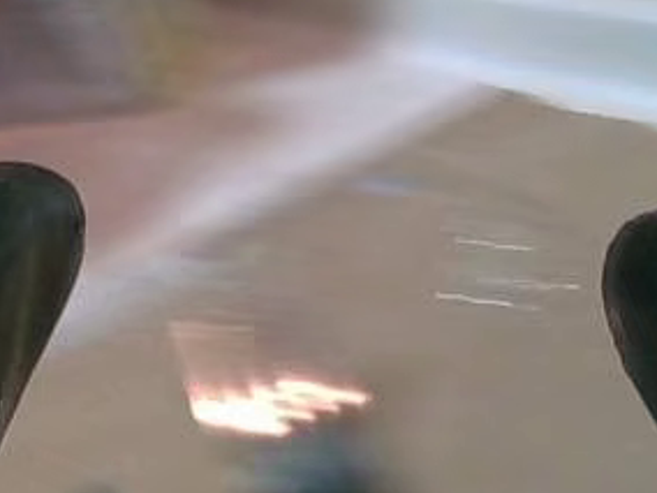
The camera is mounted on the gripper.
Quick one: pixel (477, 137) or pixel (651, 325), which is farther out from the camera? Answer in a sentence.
Between pixel (477, 137) and pixel (651, 325), the one that lies farther from the camera is pixel (477, 137).
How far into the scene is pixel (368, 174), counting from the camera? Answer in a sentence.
Measured from the camera, pixel (368, 174) is 34.5 centimetres away.
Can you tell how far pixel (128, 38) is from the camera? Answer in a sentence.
In this image, the depth of pixel (128, 38) is roughly 41.7 centimetres.
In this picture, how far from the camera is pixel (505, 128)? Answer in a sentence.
The image puts pixel (505, 128) at a depth of 35.6 centimetres.
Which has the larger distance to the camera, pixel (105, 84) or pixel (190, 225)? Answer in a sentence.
In this photo, of pixel (105, 84) and pixel (190, 225), the more distant one is pixel (105, 84).
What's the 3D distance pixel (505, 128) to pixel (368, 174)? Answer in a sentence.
The distance separating pixel (505, 128) and pixel (368, 174) is roughly 5.5 centimetres.
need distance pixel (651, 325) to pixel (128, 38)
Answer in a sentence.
Pixel (651, 325) and pixel (128, 38) are 35.7 centimetres apart.
